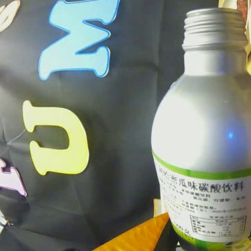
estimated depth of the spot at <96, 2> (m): 0.650
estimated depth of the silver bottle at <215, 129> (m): 0.068
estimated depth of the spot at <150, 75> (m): 0.661
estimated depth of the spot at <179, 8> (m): 0.592
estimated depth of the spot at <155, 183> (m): 0.748
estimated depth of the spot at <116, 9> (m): 0.639
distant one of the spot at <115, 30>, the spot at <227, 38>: spot at <115, 30>
